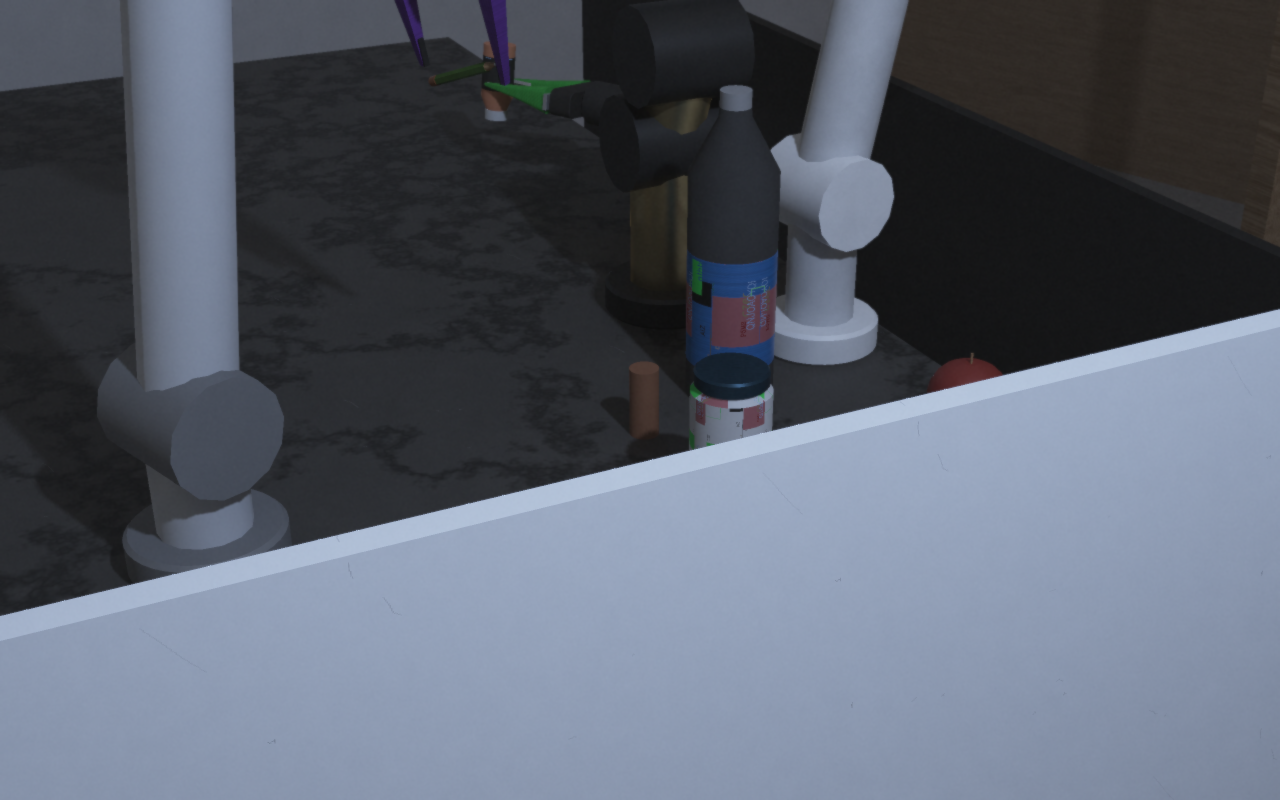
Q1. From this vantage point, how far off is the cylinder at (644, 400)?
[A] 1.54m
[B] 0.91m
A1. A

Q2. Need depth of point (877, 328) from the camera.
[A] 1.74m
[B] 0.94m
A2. A

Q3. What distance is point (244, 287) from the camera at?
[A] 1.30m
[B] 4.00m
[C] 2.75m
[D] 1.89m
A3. D

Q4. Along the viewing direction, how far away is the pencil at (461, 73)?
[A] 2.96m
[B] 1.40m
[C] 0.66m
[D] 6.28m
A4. B

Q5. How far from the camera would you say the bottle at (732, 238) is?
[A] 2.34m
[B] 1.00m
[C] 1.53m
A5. C

